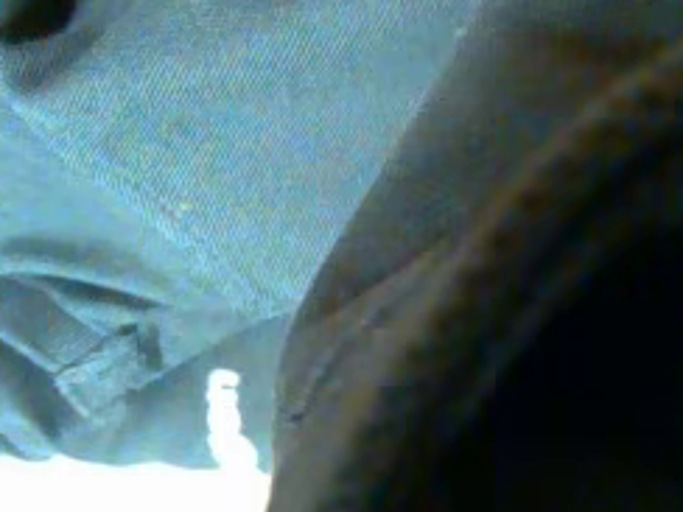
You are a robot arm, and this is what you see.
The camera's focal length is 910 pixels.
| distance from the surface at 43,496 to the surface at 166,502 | 5.7 centimetres |
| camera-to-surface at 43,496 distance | 32.5 centimetres |
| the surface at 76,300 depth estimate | 23.7 centimetres |
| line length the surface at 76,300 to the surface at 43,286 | 1.0 centimetres |
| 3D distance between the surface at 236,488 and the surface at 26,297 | 7.8 centimetres |
